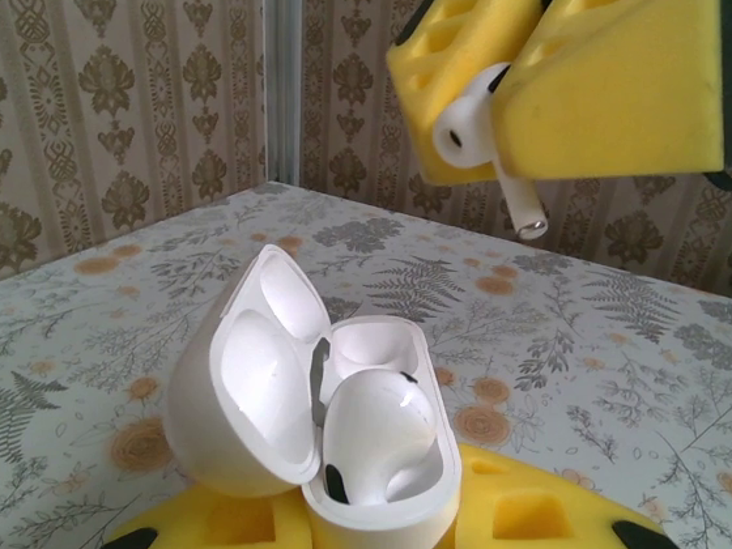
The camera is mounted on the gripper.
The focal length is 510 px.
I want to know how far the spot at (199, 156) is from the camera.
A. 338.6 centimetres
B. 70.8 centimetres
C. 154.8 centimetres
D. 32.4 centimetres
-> B. 70.8 centimetres
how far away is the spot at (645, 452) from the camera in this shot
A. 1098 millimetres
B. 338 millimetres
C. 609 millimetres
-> B. 338 millimetres
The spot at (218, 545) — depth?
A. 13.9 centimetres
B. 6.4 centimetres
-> B. 6.4 centimetres
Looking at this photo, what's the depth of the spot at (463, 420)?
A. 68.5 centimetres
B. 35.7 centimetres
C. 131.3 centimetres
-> B. 35.7 centimetres
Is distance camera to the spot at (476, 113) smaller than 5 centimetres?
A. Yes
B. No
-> B. No
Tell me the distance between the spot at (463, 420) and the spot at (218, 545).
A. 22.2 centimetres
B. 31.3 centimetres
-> B. 31.3 centimetres
